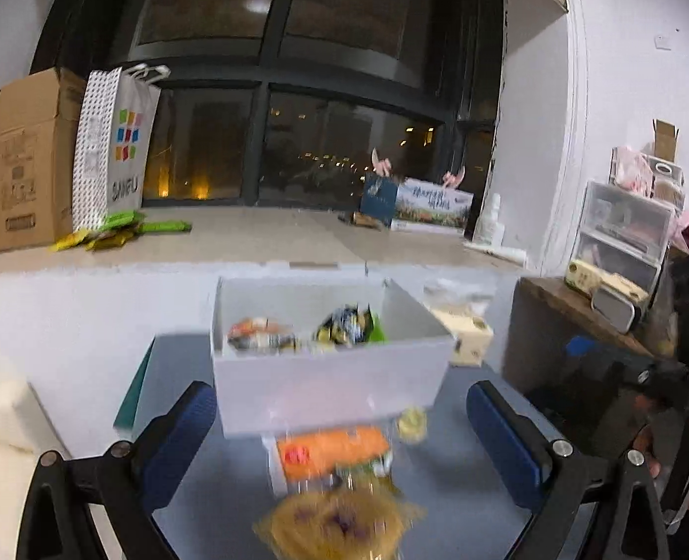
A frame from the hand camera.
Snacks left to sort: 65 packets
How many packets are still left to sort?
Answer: 65 packets
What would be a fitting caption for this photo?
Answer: A robot gripper reaches toward packaged snacks and an open white box by a window at night.
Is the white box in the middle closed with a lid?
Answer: No, the white box is open at the top.
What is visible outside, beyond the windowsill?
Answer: City lights at night
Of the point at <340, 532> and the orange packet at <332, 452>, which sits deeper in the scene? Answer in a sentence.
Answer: Between the orange packet at <332, 452> and the point at <340, 532>, the one that lies farther from the camera is the orange packet.
